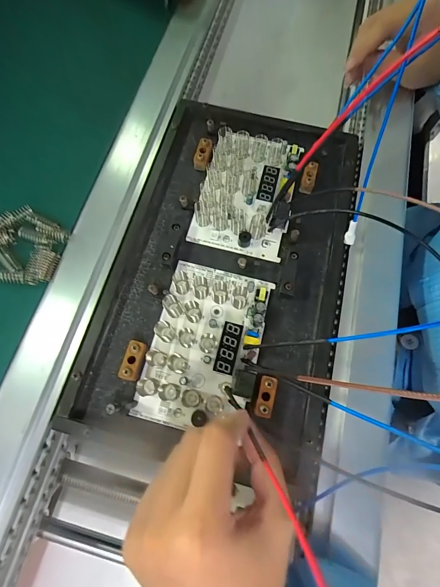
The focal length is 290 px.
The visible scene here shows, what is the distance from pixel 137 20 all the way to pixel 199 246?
0.352 meters

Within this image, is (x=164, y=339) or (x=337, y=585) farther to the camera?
(x=164, y=339)

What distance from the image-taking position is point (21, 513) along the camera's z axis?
0.701 ft

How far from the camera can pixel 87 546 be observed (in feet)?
0.861

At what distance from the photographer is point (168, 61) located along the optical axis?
1.464 ft

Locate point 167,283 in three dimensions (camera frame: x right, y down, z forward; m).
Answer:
(-0.048, -0.010, 0.263)

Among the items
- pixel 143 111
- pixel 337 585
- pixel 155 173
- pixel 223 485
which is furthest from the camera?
pixel 143 111

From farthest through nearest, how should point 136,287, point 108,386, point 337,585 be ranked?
1. point 136,287
2. point 108,386
3. point 337,585

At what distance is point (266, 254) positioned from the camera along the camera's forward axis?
27.2 centimetres

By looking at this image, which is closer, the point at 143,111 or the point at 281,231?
the point at 281,231

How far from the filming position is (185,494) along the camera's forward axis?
0.451 ft

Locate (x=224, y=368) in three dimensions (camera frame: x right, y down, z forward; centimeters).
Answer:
(0.3, 5.8, 22.3)

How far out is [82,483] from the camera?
27.6 cm

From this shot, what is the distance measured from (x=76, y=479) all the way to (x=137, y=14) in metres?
0.552

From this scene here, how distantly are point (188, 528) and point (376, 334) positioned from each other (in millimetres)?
135

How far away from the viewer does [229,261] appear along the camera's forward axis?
0.269m

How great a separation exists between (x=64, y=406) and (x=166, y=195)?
207 mm

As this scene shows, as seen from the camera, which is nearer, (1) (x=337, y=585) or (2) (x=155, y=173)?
(1) (x=337, y=585)

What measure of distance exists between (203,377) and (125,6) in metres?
0.475

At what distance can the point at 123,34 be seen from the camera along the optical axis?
424 millimetres

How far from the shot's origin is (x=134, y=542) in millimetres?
145

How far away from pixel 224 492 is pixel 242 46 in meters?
0.850

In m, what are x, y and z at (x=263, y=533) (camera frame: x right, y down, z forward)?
(0.022, 0.120, 0.145)
